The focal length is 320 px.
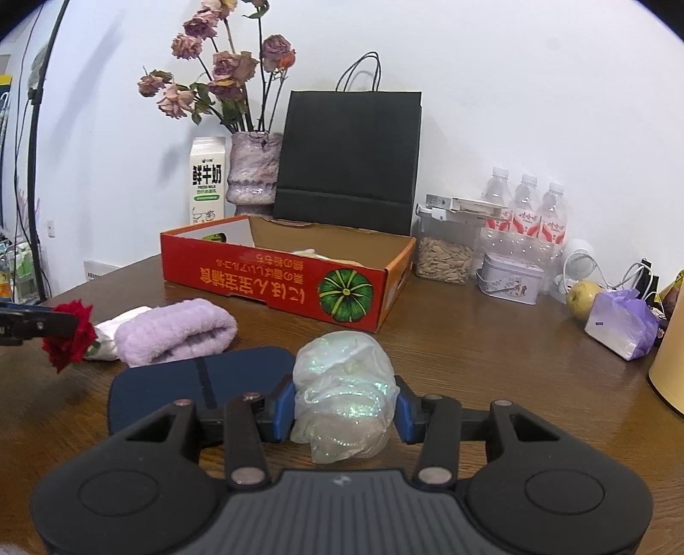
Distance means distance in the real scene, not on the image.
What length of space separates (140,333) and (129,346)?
14mm

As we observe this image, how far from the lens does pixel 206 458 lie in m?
0.161

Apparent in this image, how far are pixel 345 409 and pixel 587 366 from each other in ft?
1.163

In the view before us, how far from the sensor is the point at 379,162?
1.615 ft

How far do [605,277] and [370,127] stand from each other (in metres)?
0.592

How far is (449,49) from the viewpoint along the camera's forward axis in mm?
463

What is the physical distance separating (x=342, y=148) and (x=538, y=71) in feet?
1.513

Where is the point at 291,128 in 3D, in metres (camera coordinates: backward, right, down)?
(-0.517, -0.097, -0.333)

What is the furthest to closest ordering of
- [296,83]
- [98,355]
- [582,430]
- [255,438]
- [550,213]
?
[296,83] → [550,213] → [98,355] → [582,430] → [255,438]

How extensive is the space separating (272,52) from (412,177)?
0.327m

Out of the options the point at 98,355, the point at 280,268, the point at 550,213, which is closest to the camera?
the point at 98,355

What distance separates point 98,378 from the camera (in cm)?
20.4

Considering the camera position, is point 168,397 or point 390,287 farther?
point 390,287

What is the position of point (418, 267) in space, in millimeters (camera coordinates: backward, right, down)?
(-542, 129, -71)

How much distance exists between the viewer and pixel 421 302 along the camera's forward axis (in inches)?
17.20

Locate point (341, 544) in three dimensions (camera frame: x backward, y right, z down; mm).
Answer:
(-38, 0, 36)

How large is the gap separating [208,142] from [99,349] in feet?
1.602

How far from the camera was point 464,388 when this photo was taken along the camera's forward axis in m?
0.256

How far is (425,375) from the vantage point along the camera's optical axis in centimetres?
27.0

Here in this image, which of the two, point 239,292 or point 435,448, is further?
point 239,292

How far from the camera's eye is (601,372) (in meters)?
0.286

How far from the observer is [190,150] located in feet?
2.285
